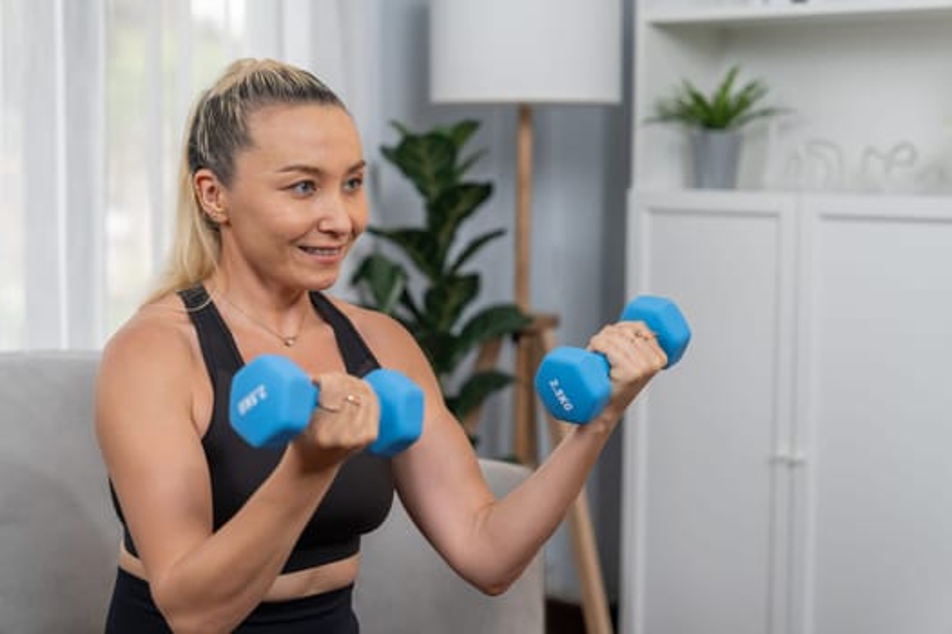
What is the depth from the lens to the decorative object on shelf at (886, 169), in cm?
294.1
